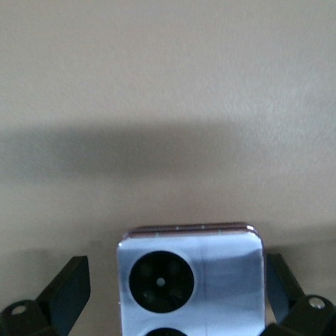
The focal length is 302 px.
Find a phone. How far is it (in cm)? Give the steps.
Position in the image: (191, 283)
Endpoints: (119, 282), (264, 278)
Apparent size = √((264 − 119)² + (282 − 278)²) = 145 px
True size ≈ 7.3 cm
Distance from the camera = focal length × true size ÷ apparent size = 302 × 7.3 ÷ 145 = 15.2 cm
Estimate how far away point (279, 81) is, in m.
0.158
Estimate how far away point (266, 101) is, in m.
0.159
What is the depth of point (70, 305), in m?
0.126
